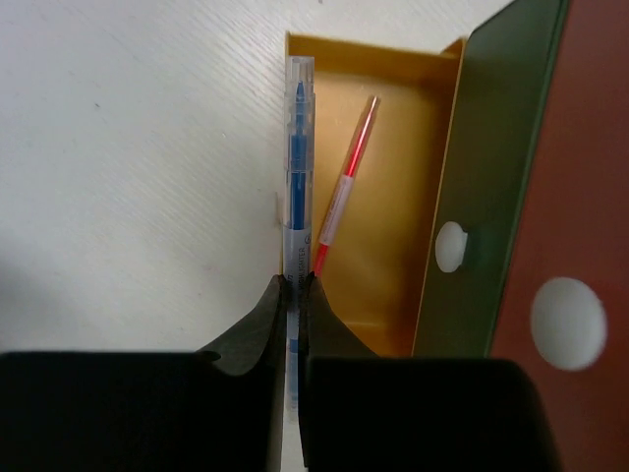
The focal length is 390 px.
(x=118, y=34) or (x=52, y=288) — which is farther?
(x=52, y=288)

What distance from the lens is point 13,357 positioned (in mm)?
34

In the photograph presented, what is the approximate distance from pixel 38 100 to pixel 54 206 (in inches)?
2.75

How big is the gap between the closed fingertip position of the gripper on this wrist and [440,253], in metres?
0.064

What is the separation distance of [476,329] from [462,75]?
118 mm

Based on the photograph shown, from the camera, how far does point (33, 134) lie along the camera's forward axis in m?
0.253

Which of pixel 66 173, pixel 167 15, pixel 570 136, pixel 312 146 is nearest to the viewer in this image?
pixel 570 136

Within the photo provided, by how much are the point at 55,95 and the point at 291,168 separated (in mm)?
216

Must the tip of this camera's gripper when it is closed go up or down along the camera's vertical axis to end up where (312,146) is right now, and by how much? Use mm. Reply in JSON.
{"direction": "up", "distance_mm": 47}

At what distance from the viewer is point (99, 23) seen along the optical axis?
23.9 centimetres

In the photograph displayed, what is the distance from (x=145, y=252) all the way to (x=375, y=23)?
0.220m

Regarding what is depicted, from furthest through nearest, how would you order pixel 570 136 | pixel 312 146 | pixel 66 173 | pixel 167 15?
pixel 66 173, pixel 167 15, pixel 312 146, pixel 570 136

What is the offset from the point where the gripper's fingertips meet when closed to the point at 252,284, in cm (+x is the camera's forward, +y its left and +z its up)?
(13.4, 4.0, -1.5)

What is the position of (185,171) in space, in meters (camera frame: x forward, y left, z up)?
(0.263, 0.089, 0.048)

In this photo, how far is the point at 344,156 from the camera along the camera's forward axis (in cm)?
26.2

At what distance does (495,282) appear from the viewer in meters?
0.133

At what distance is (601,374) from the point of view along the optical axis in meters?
0.085

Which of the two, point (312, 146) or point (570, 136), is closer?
point (570, 136)

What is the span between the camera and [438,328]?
181mm

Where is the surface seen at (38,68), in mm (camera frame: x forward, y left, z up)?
(244, 177, 111)

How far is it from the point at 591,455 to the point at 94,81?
30.2 centimetres

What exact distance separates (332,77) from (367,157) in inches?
2.23

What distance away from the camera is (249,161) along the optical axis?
26.2cm

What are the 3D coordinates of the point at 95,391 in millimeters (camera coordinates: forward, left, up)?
(32, 18, -12)

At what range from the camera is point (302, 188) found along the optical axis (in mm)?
127

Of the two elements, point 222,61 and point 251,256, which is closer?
point 222,61

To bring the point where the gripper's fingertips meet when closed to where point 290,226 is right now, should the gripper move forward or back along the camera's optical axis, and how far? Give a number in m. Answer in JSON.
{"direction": "back", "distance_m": 0.018}
